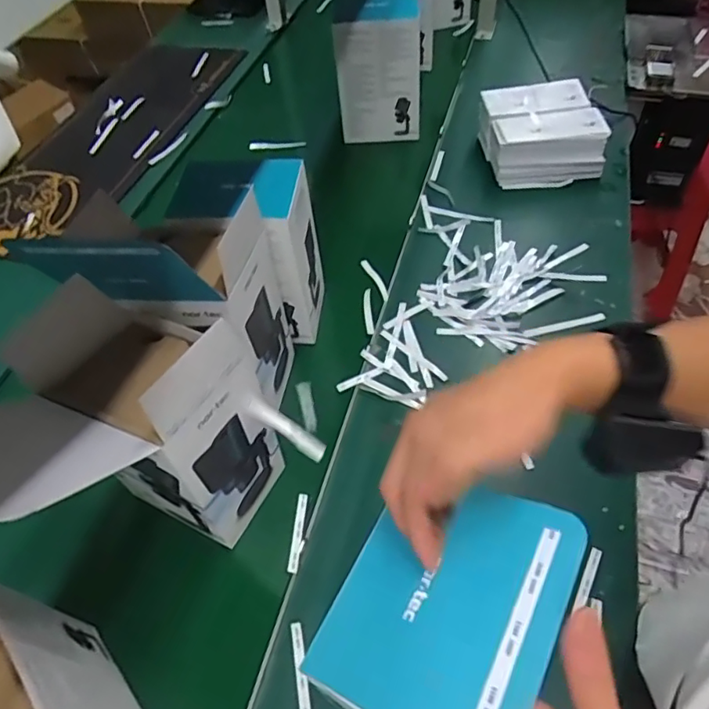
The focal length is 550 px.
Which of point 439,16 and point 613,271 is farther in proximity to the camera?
point 439,16

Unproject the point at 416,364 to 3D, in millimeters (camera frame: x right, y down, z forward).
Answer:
(84, 13, 745)

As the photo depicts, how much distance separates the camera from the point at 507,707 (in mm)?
281

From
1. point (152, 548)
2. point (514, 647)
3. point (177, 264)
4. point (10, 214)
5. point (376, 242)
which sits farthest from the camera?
point (376, 242)

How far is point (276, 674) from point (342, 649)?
25.3 cm

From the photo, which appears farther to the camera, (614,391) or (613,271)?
(613,271)

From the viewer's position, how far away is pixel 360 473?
668mm

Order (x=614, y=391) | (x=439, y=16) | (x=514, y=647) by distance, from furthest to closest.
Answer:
(x=439, y=16)
(x=614, y=391)
(x=514, y=647)

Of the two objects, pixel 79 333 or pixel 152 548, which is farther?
pixel 152 548

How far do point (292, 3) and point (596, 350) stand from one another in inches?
58.55

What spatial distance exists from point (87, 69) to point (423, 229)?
2.28 meters

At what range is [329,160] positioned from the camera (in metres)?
1.39

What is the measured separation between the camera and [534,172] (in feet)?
3.07

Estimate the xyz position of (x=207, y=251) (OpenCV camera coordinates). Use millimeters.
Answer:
(-169, -119, 635)

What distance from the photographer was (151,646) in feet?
2.35

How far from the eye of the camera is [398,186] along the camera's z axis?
1418 millimetres

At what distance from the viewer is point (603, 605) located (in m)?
0.56

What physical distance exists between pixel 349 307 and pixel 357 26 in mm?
719

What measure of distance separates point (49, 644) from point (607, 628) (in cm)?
50.4

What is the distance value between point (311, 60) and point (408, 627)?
4.975 feet

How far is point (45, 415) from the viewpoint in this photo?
1.555ft

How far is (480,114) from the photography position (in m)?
1.02

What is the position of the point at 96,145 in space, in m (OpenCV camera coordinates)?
(-0.535, -0.435, 1.136)
